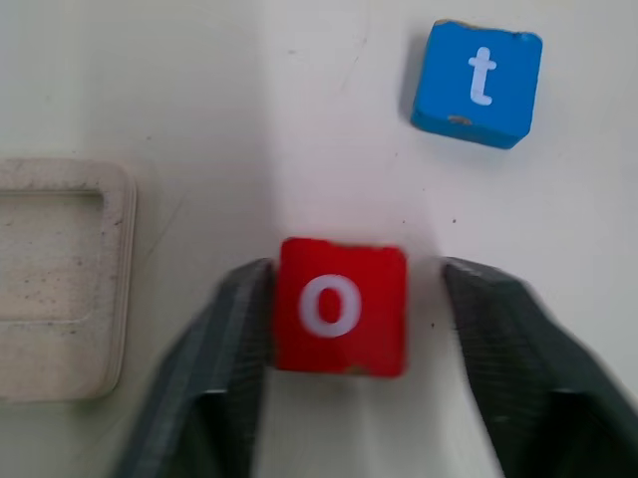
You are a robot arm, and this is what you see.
The depth of the red block seen at x=340, y=303 is 9.6 cm.
For the blue block seen at x=479, y=75, the width is 3.2 cm.
A grasp on the red block seen at x=340, y=303 requires a jaw opening of about 3.2 cm.
